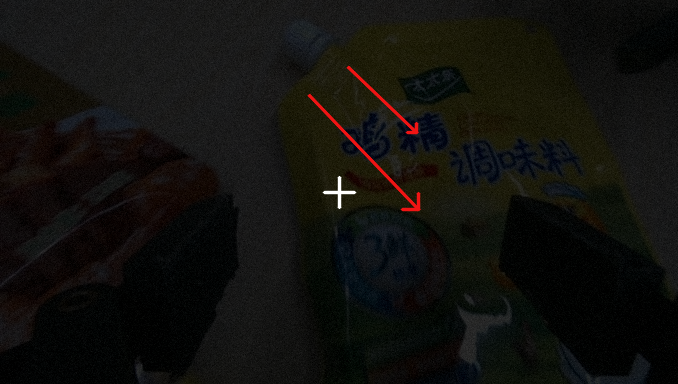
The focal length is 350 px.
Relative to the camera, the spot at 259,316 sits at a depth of 13 centimeters.
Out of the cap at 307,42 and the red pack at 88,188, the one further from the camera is the cap.
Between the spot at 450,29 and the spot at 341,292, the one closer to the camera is the spot at 341,292.
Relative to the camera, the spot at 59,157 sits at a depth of 14 centimeters.
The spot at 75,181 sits 13 centimeters from the camera.
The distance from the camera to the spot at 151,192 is 14 centimeters.
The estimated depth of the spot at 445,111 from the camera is 15 centimeters.
